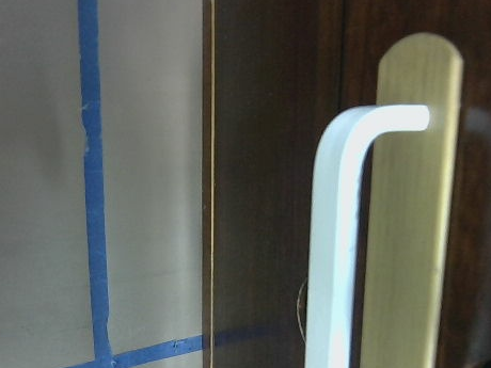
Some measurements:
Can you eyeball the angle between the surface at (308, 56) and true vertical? 2 degrees
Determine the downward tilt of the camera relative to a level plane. 58 degrees
